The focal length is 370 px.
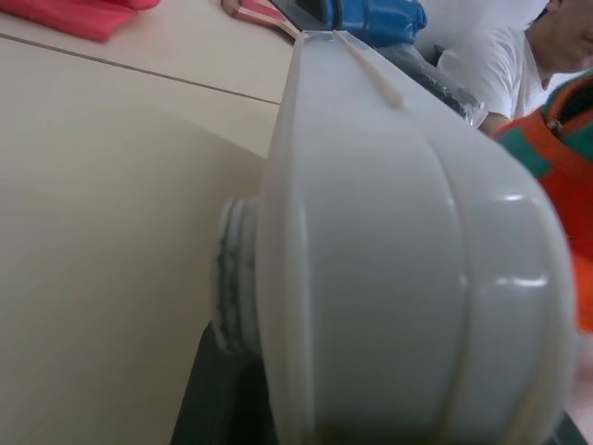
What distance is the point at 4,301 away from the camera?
0.103 metres

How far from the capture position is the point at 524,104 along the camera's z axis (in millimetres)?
871

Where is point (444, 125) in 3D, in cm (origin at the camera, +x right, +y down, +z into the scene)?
(2.7, -1.8, 6.8)

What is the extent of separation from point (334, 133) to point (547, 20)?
1.108m

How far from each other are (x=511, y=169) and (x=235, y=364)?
55 mm

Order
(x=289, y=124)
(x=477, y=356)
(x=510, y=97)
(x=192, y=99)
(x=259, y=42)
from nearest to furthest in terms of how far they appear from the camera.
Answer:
(x=477, y=356), (x=289, y=124), (x=192, y=99), (x=259, y=42), (x=510, y=97)

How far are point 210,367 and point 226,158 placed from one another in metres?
0.150

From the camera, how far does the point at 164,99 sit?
200mm

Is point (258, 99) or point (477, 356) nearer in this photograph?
point (477, 356)

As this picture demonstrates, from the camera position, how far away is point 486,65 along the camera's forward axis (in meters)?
0.857

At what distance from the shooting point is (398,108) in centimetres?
7.4

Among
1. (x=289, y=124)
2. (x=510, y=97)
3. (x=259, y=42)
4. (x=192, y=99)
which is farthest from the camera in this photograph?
(x=510, y=97)

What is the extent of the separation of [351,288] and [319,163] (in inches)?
0.80

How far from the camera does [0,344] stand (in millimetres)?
97

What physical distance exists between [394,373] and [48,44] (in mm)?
224

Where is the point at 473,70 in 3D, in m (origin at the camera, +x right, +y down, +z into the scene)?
(0.422, -0.364, 0.861)

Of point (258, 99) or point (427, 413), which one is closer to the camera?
point (427, 413)

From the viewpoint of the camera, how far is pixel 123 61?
208 millimetres

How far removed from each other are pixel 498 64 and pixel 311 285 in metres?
1.017

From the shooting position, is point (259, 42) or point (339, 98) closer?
point (339, 98)

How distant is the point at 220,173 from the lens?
18.9 cm

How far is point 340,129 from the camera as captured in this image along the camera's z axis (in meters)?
0.066

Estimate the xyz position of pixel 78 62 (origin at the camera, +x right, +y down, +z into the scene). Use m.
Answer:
(-0.109, -0.081, 0.180)
